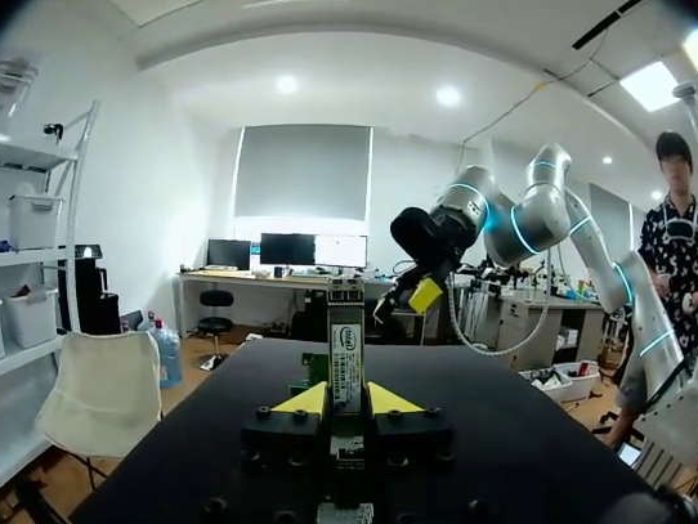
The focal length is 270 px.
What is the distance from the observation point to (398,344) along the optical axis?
8.916 ft

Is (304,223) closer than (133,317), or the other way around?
(133,317)

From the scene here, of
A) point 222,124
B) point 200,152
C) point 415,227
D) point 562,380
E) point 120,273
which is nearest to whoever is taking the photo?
point 415,227

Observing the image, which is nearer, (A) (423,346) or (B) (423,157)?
(A) (423,346)

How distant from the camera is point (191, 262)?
2715 millimetres

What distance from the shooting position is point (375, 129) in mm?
3055

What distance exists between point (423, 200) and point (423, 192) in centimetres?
9.6

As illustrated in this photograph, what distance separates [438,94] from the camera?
2150 millimetres

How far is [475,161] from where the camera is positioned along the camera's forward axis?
3.064 meters

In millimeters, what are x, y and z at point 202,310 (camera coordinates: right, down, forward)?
(-1718, 549, 2818)

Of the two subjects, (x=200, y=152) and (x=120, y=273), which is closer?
(x=120, y=273)

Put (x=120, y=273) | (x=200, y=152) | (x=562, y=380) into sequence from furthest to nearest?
1. (x=200, y=152)
2. (x=120, y=273)
3. (x=562, y=380)

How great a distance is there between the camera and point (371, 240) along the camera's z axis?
307.1 centimetres

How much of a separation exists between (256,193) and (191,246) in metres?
1.003

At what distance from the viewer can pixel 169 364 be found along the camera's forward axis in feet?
4.995

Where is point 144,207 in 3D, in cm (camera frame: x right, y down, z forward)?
(-181.8, -52.6, 189.3)

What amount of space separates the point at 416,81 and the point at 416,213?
90.93 inches

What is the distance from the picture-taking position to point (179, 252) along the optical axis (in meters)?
2.491

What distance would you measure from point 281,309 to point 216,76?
8.520ft

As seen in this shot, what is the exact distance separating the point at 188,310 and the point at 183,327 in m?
0.202

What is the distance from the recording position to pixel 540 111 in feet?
6.170

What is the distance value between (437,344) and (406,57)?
111.44 inches

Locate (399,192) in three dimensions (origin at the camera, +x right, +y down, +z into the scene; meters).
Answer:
(0.591, -0.817, 3.062)
